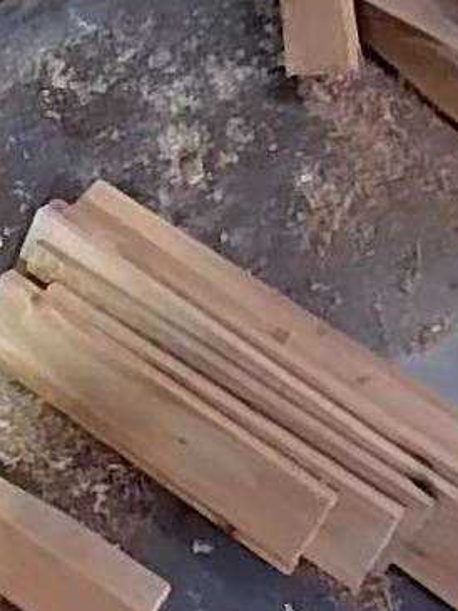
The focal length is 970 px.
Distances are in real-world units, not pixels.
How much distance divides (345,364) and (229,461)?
0.12 meters

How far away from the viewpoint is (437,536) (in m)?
0.65

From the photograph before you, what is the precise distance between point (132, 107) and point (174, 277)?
20.6 cm

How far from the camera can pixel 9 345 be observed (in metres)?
0.69

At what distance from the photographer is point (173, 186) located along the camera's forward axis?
809 mm

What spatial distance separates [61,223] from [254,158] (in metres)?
0.20

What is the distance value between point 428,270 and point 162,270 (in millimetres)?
220

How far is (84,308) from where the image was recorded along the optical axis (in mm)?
680

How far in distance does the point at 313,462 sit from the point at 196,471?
0.261 feet

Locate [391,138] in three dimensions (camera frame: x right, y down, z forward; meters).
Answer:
(0.138, -0.143, 0.859)

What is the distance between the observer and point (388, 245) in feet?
2.63

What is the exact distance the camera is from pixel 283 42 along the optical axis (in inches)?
34.86

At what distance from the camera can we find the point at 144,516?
67.3 centimetres

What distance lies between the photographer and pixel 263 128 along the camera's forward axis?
33.52 inches

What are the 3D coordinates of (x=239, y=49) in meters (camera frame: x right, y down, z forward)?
(0.008, -0.231, 0.888)

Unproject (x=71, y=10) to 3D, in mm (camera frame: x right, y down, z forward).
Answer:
(-145, -269, 880)

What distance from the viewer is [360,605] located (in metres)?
0.66

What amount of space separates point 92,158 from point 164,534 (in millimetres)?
323
